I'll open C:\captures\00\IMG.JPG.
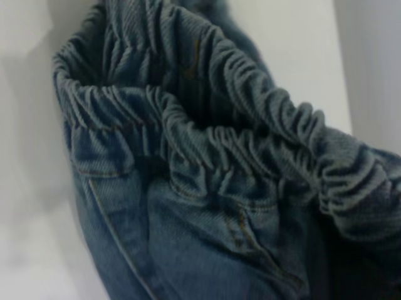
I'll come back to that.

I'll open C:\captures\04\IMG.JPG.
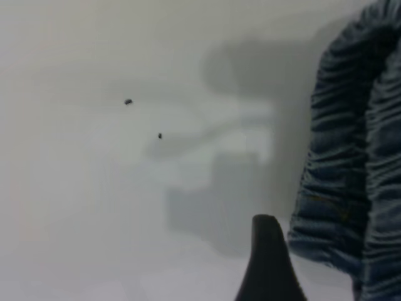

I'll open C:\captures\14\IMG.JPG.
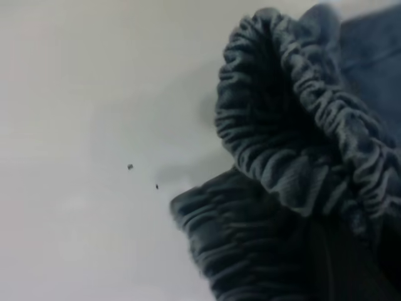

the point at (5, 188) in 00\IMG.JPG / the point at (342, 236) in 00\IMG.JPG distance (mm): 133
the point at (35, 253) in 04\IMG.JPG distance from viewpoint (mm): 203
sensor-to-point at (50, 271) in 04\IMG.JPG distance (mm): 201
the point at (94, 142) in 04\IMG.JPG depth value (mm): 202
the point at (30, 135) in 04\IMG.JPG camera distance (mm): 205
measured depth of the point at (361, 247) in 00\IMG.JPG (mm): 107
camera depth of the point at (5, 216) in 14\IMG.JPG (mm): 290
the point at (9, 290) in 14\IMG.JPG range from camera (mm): 280
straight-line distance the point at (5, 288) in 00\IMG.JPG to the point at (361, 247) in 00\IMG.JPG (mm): 146
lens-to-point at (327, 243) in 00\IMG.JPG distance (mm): 107
